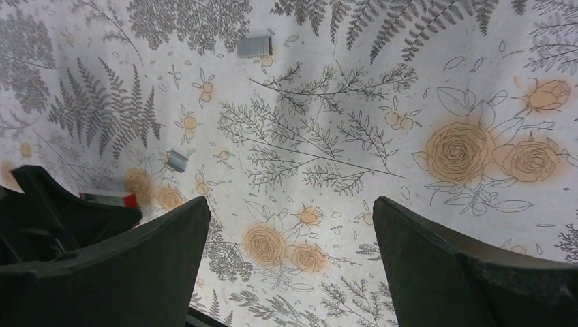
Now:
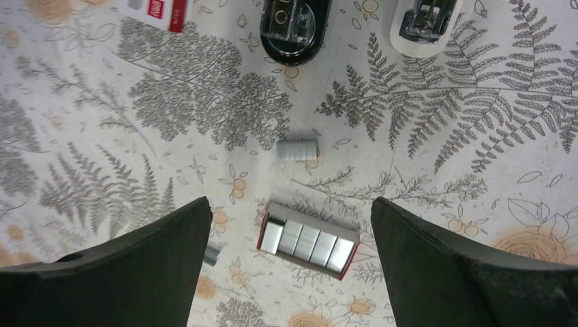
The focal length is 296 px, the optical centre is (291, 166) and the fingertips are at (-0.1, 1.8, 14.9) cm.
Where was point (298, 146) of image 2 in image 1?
[254, 43]
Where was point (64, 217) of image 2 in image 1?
[66, 132]
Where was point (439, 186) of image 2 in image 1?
[375, 77]
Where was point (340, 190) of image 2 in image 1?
[290, 87]
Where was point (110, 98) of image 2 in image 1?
[113, 13]
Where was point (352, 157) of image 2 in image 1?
[300, 53]
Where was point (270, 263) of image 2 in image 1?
[230, 170]
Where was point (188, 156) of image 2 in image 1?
[168, 63]
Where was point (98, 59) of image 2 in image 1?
out of view
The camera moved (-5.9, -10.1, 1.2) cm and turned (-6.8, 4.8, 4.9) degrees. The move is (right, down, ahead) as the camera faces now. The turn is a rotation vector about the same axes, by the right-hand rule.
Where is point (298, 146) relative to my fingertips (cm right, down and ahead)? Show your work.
Match in image 1: (254, 43)
Lens distortion: small
Corrected for the turn = (254, 43) rotated by (6.8, -4.8, -4.9) degrees = (213, 2)
Disparity in y = 2 - 146 = -144 px
Pixels from centre = 2 - 166 = -164 px
Depth = (focal length × move down - pixels from centre × move ahead) / disparity = (296 × (-10.1) - (-164) × 1.2) / (-144) = (-2989.6 - (-196.8)) / (-144) = -2792.8 / (-144) = 19.4 cm
Right of the camera = (x - centre x) × depth / focal length = (298 - 291) × 19.4 / 296 = 0.5 cm
Down from the camera = (y - centre y) × depth / focal length = (146 - 166) × 19.4 / 296 = -1.3 cm
Offset = (right, down, depth) - fingertips = (0.5, -1.3, 19.4) - (-0.1, 1.8, 14.9) = (0.6, -3.1, 4.5) cm
Between the fingers? no
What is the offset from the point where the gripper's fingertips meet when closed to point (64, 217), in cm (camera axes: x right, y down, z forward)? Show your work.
Match in image 1: (66, 132)
Lens distortion: small
Corrected for the turn = (66, 132) rotated by (6.8, -4.8, -4.9) degrees = (16, 114)
Disparity in y = 114 - 217 = -103 px
Pixels from centre = 114 - 166 = -52 px
Depth = (focal length × move down - pixels from centre × move ahead) / disparity = (296 × (-10.1) - (-52) × 1.2) / (-103) = (-2989.6 - (-62.4)) / (-103) = -2927.2 / (-103) = 28.4 cm
Right of the camera ≈ -22.1 cm
Down from the camera ≈ 5.0 cm
Offset = (right, down, depth) - fingertips = (-22.1, 5.0, 28.4) - (-0.1, 1.8, 14.9) = (-22.0, 3.2, 13.5) cm
Between the fingers? no
